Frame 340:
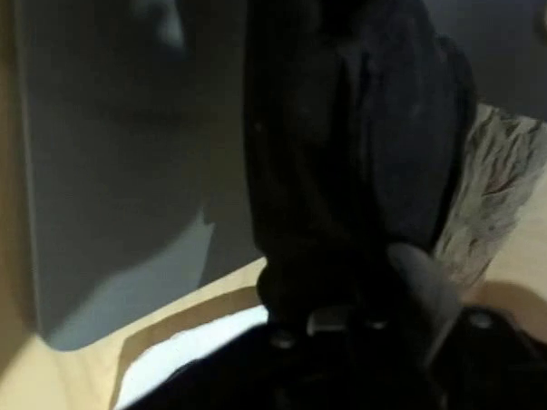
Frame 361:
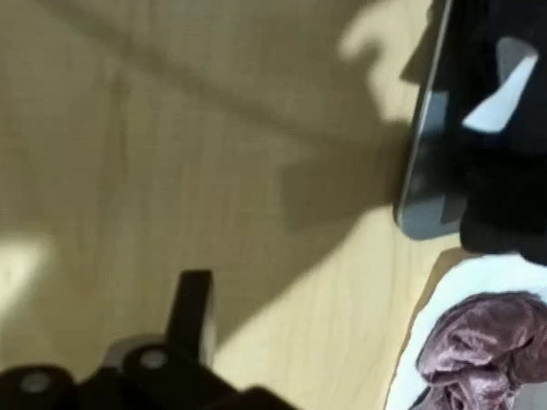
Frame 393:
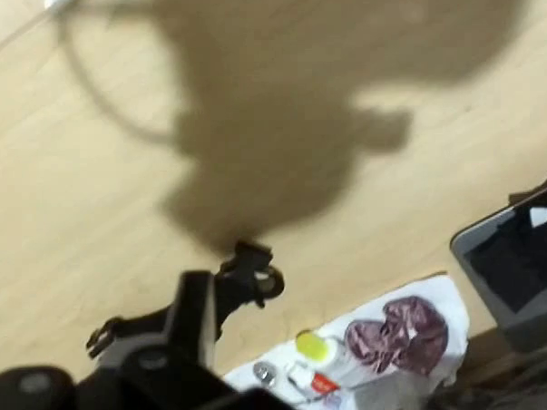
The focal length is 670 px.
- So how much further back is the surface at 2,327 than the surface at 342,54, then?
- Roughly 0.118 m.
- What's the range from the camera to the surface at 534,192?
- About 0.585 m.
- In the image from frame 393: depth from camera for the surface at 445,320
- Its depth is about 0.659 m.
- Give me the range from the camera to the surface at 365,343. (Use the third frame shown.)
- Depth: 0.659 m.
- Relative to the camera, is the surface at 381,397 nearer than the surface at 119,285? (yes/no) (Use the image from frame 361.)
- no
